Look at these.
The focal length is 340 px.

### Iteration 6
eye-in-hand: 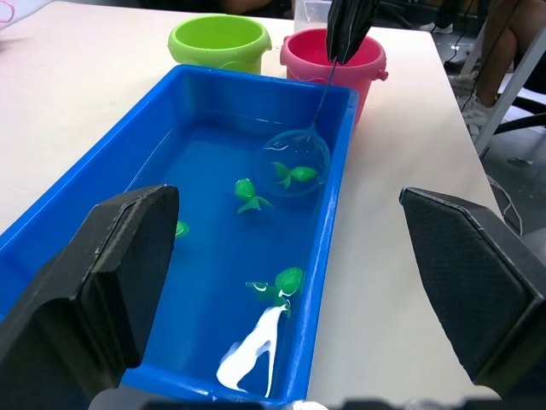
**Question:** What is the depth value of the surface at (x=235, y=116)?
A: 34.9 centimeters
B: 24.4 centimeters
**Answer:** A

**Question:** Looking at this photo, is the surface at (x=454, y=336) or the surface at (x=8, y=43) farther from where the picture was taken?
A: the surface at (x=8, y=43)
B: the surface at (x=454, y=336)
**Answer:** A


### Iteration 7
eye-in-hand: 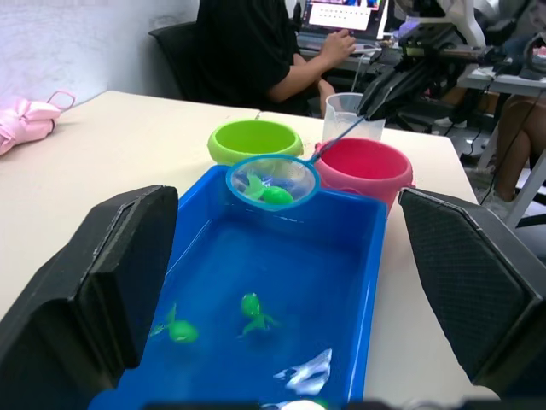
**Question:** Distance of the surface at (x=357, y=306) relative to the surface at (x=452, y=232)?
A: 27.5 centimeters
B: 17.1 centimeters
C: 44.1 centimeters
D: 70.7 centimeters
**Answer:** B

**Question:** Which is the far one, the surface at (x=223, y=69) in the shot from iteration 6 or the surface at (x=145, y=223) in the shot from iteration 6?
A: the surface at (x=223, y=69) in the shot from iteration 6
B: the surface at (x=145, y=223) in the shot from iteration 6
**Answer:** A

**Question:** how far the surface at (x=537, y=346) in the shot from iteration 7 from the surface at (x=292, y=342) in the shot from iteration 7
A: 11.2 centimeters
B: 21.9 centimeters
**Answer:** B


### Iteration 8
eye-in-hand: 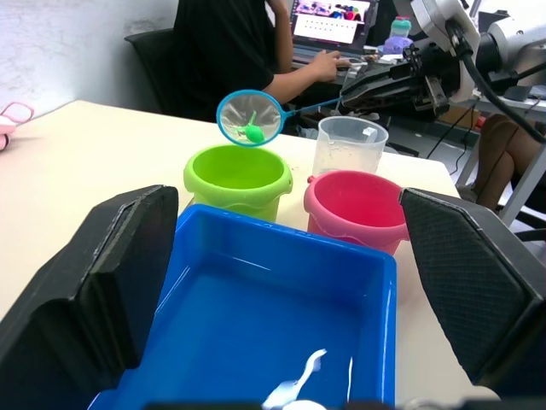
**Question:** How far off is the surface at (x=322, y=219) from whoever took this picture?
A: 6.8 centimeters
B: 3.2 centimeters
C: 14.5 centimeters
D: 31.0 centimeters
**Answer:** D

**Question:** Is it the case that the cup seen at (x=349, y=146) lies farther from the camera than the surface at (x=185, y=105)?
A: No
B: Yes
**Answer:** A

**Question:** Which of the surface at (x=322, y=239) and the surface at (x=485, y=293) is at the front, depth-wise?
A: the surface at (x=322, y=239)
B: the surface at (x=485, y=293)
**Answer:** B

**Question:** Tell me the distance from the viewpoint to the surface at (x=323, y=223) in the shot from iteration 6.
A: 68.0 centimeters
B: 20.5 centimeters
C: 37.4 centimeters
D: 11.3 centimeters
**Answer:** B

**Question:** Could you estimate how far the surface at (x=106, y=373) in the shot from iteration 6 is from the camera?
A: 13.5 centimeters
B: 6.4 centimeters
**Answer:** B

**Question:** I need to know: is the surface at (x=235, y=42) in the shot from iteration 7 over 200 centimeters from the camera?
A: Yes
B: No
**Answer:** B

